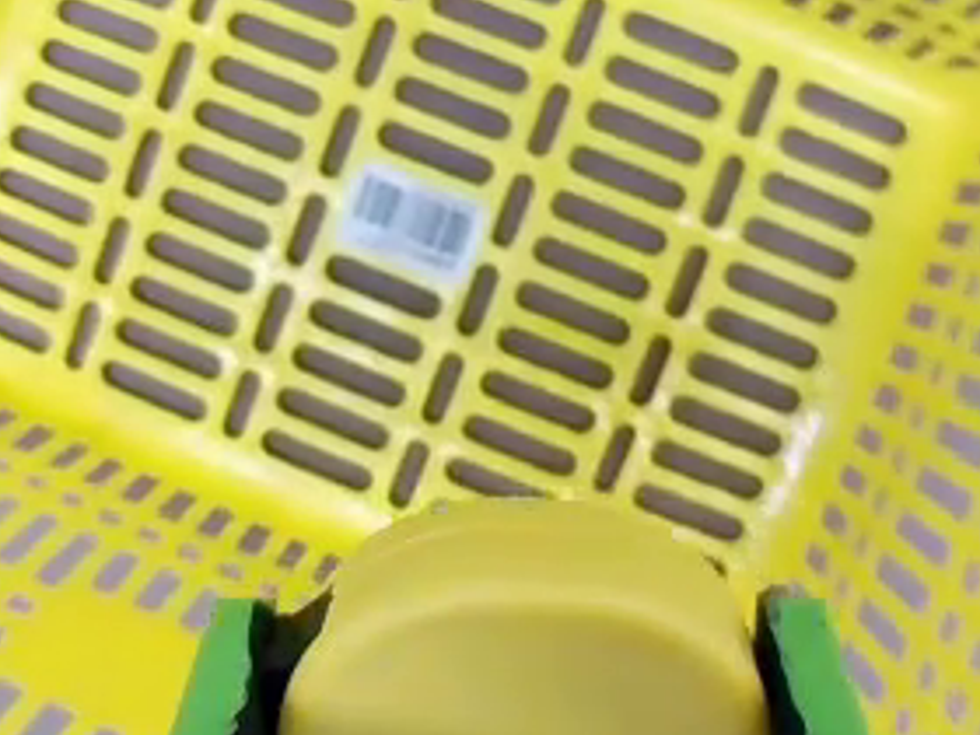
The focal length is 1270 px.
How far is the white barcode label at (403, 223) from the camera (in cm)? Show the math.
Physical size: about 3.9 cm
Opposite edges: (348, 202), (475, 252)
Apparent size = sqrt((475 - 348)^2 + (252 - 202)^2) = 136 px
Distance = focal length * physical size / apparent size = 1270 * 3.9 / 136 = 36.4 cm
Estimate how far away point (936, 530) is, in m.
0.283
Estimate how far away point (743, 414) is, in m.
0.363
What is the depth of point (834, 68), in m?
0.355
